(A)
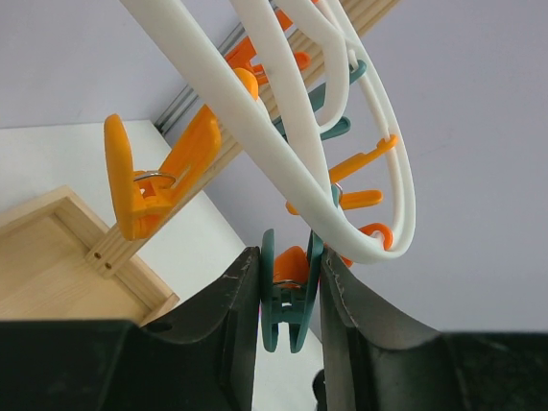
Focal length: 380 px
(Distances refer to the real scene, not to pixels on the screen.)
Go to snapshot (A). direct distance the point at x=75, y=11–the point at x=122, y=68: 166 mm
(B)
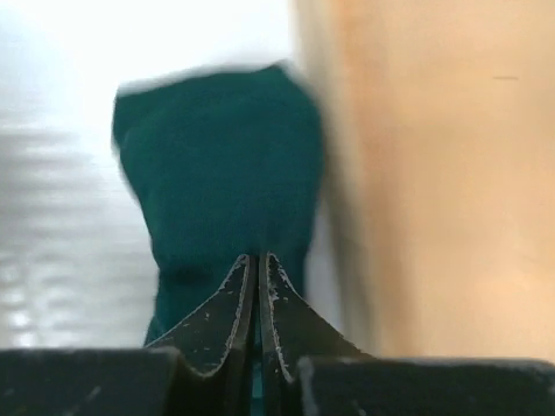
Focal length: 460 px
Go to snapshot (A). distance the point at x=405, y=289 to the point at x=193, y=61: 812 mm
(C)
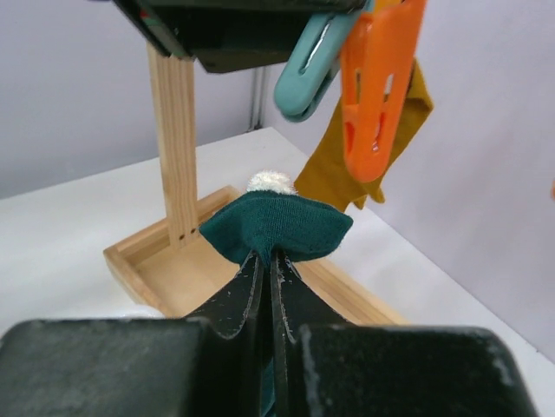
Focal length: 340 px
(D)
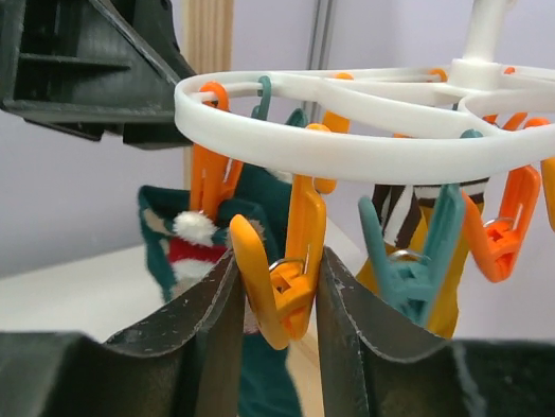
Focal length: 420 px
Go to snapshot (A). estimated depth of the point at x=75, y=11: 495 mm
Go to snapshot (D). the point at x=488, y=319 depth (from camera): 611 mm
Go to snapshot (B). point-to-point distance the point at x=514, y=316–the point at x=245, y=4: 189 mm
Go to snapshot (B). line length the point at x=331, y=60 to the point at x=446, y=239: 96 mm
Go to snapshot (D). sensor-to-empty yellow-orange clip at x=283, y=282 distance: 127 mm
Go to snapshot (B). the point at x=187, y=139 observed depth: 188 mm
